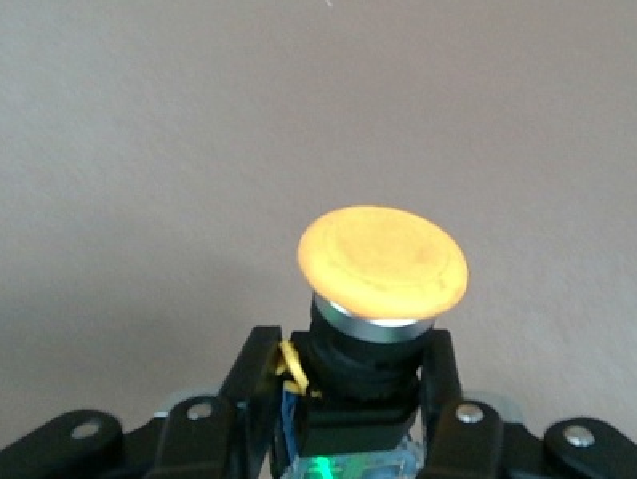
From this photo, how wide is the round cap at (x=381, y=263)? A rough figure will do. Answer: About 4 centimeters.
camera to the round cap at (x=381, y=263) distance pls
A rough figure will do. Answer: 14 centimeters from the camera.
